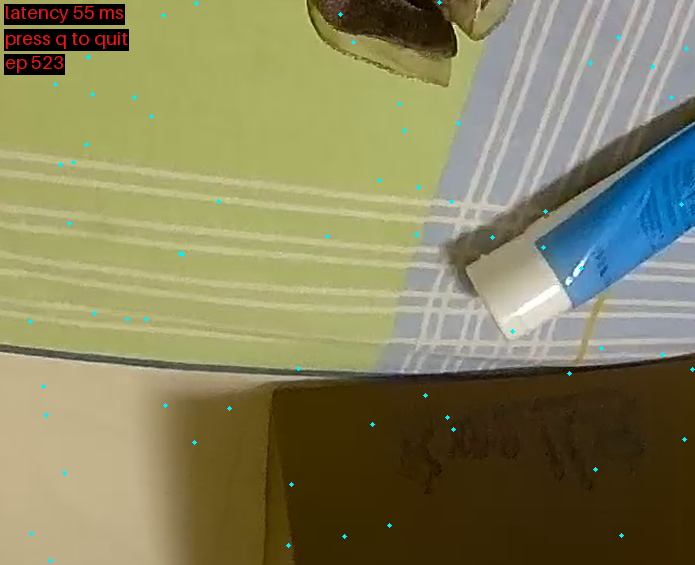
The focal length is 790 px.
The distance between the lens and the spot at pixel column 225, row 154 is 212 millimeters.
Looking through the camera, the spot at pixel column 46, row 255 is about 224 millimeters away.
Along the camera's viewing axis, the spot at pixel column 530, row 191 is 237 millimeters out.
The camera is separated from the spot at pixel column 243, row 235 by 231 millimeters.
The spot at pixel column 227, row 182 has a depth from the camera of 218 millimeters.
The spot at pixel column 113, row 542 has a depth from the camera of 320 millimeters.
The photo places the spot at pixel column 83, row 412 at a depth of 267 millimeters.
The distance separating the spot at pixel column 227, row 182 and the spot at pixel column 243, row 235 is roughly 19 millimeters.
